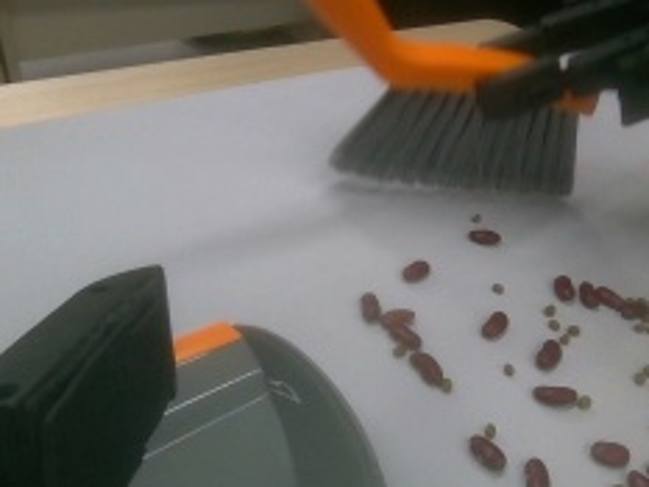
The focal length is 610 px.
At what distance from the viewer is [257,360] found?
0.23 meters

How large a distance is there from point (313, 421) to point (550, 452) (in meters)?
0.09

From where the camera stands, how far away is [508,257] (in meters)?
0.30

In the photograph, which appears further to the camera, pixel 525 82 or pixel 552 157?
pixel 552 157

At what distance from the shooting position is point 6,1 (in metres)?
1.30

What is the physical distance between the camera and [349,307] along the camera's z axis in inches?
10.29

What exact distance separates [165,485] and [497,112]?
8.41 inches

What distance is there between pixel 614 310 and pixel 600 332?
20 millimetres

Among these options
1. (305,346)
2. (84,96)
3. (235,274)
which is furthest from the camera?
(84,96)

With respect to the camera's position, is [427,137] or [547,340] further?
[427,137]

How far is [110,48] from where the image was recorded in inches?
58.65

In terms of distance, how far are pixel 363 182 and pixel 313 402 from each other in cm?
17.0

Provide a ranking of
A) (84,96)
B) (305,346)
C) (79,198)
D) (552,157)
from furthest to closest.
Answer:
1. (84,96)
2. (552,157)
3. (79,198)
4. (305,346)

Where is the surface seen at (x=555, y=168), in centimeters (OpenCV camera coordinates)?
(13.0, -4.2, 33.2)

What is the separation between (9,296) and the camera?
24.7 centimetres

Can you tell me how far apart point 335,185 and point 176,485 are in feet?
0.63

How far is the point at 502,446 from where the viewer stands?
0.695 feet

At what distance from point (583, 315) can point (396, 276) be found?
0.09 m

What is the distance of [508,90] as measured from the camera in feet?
0.91

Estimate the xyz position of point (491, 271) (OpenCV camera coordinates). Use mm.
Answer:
(82, 14, 292)

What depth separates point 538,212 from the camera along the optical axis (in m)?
0.34

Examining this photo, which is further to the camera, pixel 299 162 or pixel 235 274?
pixel 299 162

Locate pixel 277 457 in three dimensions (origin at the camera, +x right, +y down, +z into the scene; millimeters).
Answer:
(-15, 71, 199)
